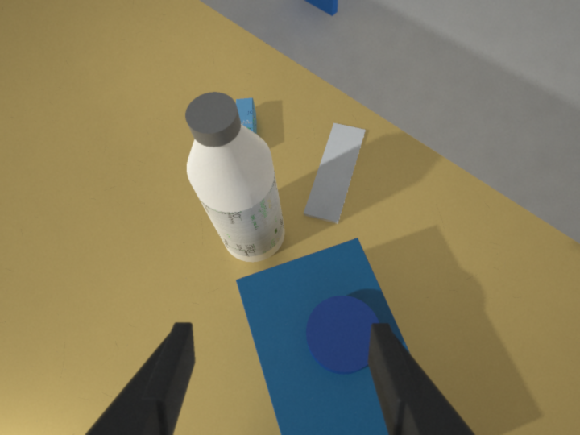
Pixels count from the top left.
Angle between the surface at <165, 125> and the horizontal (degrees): 0 degrees
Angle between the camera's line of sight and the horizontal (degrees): 64 degrees
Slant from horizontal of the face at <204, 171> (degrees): 64 degrees
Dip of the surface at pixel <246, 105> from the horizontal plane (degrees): 0 degrees
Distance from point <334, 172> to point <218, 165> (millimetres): 180 mm
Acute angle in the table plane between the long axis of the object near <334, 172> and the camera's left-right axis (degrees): 72 degrees
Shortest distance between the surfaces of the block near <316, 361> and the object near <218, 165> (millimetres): 33 mm
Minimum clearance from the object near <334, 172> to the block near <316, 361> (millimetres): 44 mm
